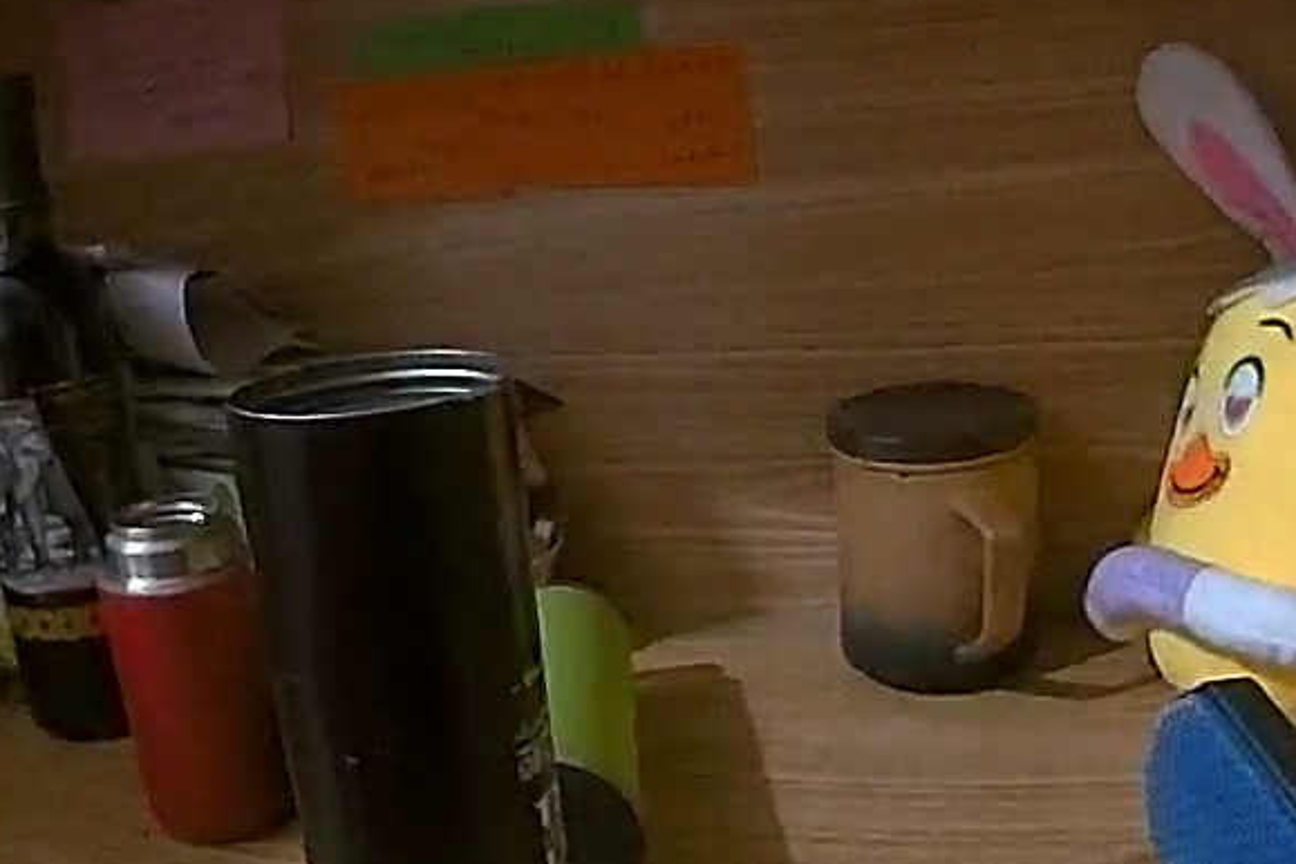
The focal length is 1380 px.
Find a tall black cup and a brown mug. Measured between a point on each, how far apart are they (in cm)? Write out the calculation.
Tall black cup: pixel (381, 473), depth ≈ 27.7 cm
Brown mug: pixel (927, 462), depth ≈ 53.4 cm
Difference across the image ≈ 18.4 cm
Depth difference = 53.4 − 27.7 = 25.7 cm
Straight-line distance = √(difference across the image² + depth difference²) = √(18.4² + 25.7²) = 31.6 cm
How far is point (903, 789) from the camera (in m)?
0.486
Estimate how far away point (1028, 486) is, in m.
0.546
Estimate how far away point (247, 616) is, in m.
0.489
